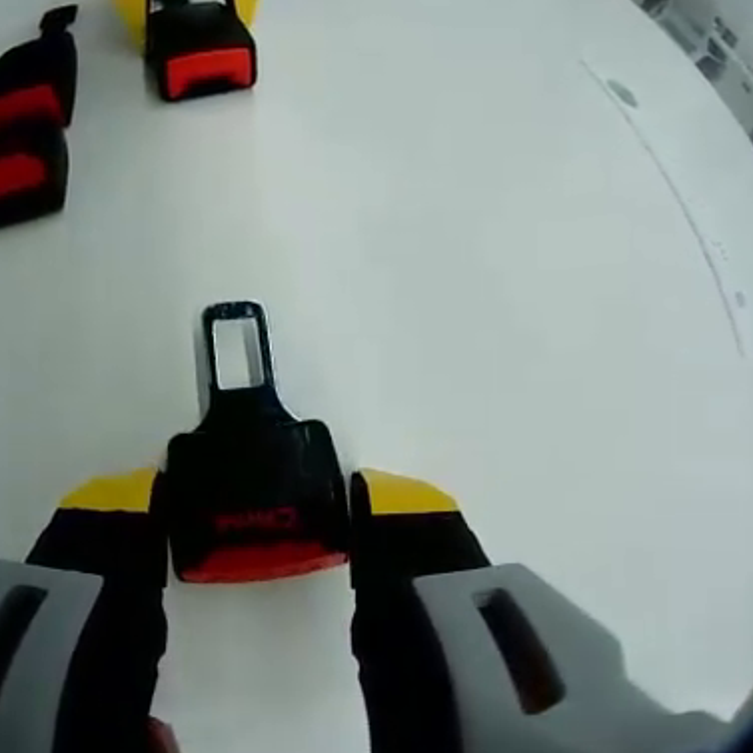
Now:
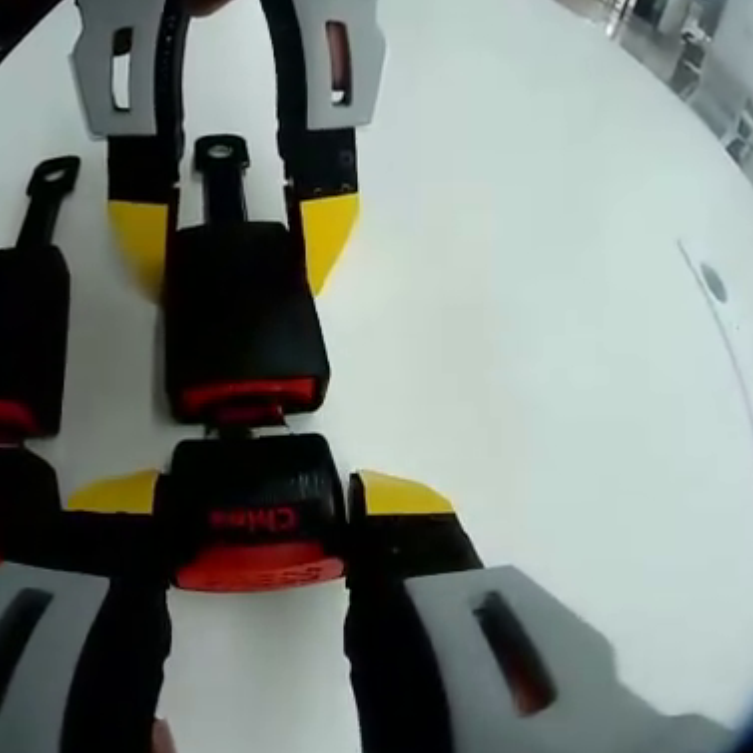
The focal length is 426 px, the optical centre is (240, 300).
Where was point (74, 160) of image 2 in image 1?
[73, 7]
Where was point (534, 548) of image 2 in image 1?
[430, 198]
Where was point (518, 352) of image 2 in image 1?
[399, 89]
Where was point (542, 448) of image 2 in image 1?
[425, 139]
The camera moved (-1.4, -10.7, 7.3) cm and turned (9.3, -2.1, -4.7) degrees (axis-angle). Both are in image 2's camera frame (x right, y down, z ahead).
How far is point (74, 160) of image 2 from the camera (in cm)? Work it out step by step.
In image 1: (73, 7)
Lens distortion: too large to triangulate
Depth ~ 21.0 cm
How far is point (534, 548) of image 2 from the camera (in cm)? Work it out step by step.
In image 1: (430, 198)
Lens distortion: too large to triangulate
Depth ~ 11.4 cm
